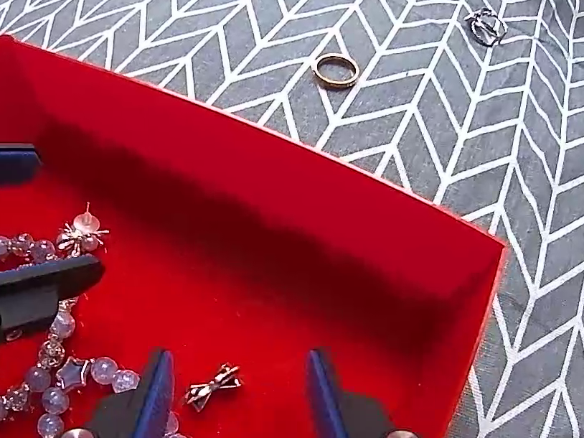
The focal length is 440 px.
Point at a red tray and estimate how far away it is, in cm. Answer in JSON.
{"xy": [249, 250], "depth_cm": 16.5}
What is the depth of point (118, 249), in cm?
16.9
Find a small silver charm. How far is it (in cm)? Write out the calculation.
Position in the image: (201, 393)
Edge pixels: (185, 403), (237, 372)
Span in pixels = √((237 − 185)² + (403 − 372)²) = 61 px
Real span ≈ 2.1 cm
Depth = focal length × real span ÷ span in pixels = 440 × 2.1 ÷ 61 = 15.1 cm
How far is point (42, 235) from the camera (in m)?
0.17
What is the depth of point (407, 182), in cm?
17.7
